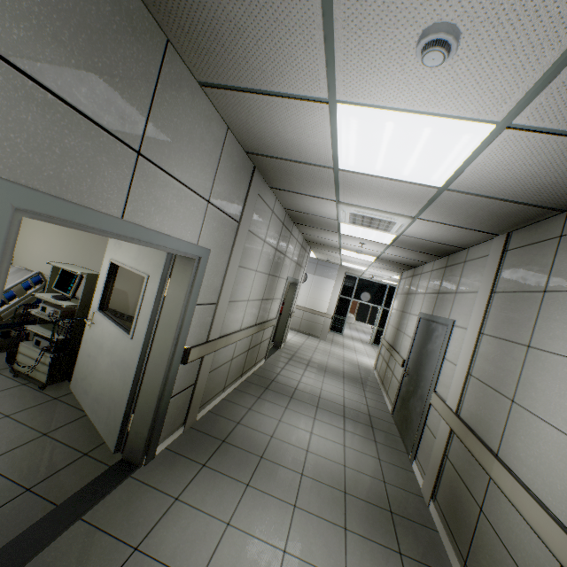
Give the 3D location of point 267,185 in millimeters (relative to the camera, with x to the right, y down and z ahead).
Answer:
(-217, -1370, 3967)

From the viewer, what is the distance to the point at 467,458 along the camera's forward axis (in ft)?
9.32

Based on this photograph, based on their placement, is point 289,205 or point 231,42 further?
point 289,205

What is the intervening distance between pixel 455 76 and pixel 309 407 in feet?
16.2

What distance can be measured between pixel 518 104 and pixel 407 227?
2.70m

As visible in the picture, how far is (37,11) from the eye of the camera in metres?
1.09

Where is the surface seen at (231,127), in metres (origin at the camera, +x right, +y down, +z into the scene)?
(-0.46, -1.40, 2.54)

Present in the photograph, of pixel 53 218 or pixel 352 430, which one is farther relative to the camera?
pixel 352 430

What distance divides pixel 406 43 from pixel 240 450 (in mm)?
3866

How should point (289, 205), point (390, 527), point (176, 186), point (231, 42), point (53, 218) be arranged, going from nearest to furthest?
1. point (53, 218)
2. point (231, 42)
3. point (176, 186)
4. point (390, 527)
5. point (289, 205)

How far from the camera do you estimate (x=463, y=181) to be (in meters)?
2.37

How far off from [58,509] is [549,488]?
11.2 feet

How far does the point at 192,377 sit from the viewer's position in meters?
3.32

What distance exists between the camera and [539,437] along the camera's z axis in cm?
205

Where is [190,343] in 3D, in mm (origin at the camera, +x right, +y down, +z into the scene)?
(-996, 637, 3021)

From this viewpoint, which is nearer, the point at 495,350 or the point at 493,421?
the point at 493,421

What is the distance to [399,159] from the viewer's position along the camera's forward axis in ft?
7.54

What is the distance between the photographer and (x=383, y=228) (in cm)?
425

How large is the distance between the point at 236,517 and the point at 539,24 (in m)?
3.59

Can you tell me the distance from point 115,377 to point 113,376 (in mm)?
47

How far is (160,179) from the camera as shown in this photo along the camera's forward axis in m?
1.96

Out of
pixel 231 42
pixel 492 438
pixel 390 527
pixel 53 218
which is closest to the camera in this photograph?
pixel 53 218

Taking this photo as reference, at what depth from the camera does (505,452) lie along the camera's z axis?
2.34m
